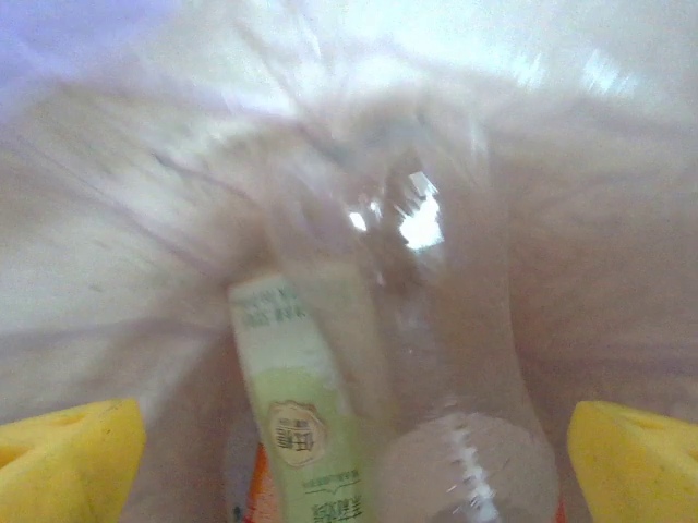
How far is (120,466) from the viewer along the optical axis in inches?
3.53

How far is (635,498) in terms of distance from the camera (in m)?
0.073

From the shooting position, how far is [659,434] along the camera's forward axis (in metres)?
0.073

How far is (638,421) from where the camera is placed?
8.0cm

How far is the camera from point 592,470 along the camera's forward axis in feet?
0.289

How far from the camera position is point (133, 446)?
0.095 metres

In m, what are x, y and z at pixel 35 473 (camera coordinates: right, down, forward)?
(-0.048, 0.033, 0.065)

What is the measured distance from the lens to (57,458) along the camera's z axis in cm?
7.0

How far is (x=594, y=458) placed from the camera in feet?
0.285

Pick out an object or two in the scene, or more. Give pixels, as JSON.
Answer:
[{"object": "blurred clear bottle", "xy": [458, 361]}, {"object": "green-labelled bottle", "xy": [300, 418]}]
